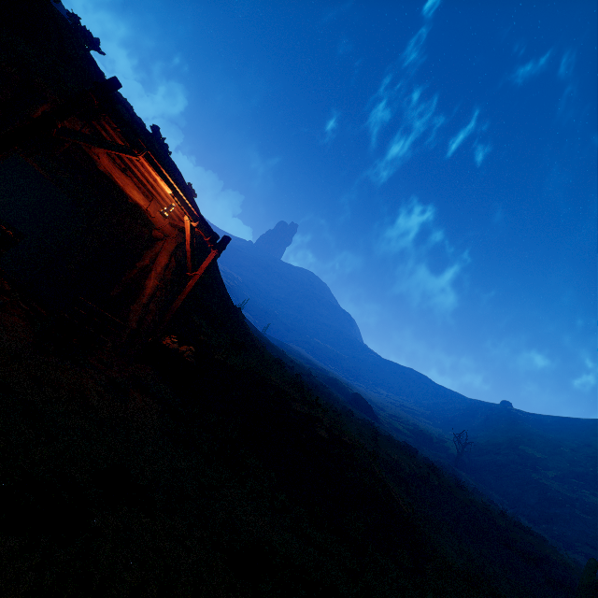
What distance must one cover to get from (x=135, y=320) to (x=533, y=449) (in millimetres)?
73096

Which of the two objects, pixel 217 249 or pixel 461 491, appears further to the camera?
pixel 461 491

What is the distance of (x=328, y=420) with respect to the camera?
9.91m

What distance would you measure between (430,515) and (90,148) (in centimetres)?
2126

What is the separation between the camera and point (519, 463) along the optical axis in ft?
164

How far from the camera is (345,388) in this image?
6097 cm

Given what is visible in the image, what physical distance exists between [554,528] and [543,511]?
3.24 m

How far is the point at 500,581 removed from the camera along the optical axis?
13453 millimetres

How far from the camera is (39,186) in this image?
16641mm

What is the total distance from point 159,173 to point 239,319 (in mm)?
9424

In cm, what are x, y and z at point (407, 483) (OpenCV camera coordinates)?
(618, 1048, 1698)

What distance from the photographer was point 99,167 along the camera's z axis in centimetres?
841

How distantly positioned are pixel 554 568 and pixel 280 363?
18706mm

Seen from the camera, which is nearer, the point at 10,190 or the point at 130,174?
the point at 130,174

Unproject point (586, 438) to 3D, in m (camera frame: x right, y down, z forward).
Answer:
(61.80, 30.05, 64.31)

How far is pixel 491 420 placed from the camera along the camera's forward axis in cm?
7238

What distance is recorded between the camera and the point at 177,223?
33.8 feet

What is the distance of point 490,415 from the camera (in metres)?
75.0

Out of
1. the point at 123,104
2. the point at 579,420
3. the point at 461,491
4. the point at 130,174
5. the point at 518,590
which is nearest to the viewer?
the point at 130,174

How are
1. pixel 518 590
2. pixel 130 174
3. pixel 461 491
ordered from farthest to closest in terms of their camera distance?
pixel 461 491, pixel 518 590, pixel 130 174

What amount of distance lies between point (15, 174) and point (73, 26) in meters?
9.53

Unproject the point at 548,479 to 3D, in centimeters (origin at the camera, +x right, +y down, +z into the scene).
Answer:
(3797, 2757, 4559)

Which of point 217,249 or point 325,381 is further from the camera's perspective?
point 325,381
